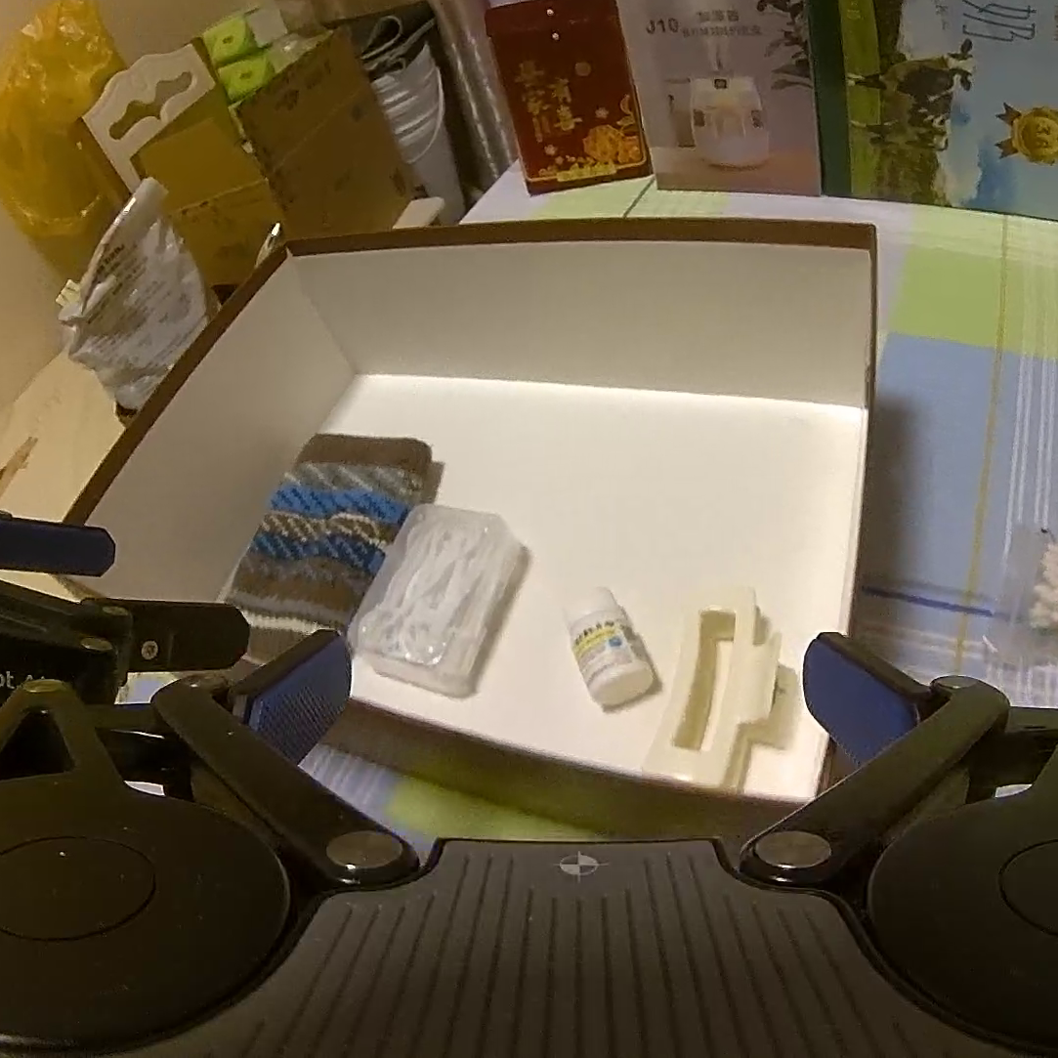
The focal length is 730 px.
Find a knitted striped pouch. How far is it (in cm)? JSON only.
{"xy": [336, 541], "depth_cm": 35.7}
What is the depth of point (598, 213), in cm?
55.3
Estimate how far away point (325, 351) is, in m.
0.457
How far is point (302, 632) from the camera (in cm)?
33.1
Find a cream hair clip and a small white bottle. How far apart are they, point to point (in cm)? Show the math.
Cream hair clip: pixel (722, 698), depth ≈ 28.2 cm
Small white bottle: pixel (614, 644), depth ≈ 29.4 cm
Difference in the image plane ≈ 4.8 cm
Depth difference = 29.4 - 28.2 = 1.2 cm
Straight-line distance = sqrt(difference in the image plane^2 + depth difference^2) = sqrt(4.8^2 + 1.2^2) = 4.9 cm
